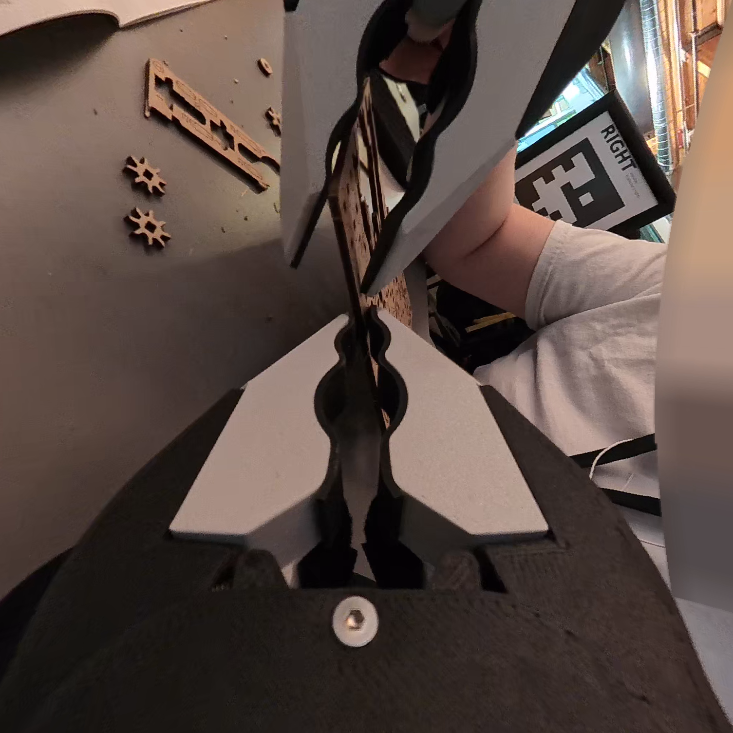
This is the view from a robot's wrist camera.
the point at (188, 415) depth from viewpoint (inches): 5
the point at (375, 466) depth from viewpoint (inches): 9
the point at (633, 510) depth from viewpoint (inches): 12
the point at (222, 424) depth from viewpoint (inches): 3
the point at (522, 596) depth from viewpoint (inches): 2
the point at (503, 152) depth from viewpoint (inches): 4
